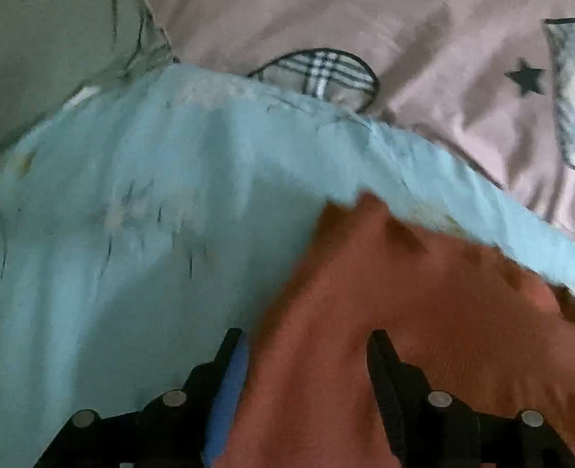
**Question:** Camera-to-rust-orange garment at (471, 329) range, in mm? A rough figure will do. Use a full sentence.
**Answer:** The camera is separated from the rust-orange garment at (471, 329) by 196 millimeters.

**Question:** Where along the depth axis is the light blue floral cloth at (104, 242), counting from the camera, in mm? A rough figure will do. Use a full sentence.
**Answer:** Looking through the camera, the light blue floral cloth at (104, 242) is about 186 millimeters away.

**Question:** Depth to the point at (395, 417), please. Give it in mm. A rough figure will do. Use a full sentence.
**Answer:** From the viewpoint of this photo, the point at (395, 417) is 73 millimeters away.

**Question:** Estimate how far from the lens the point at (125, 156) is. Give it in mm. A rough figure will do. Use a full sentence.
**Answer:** Relative to the camera, the point at (125, 156) sits at a depth of 231 millimeters.

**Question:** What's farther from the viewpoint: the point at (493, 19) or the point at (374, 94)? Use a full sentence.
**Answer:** When the point at (493, 19) and the point at (374, 94) are compared by camera distance, the farther is the point at (374, 94).

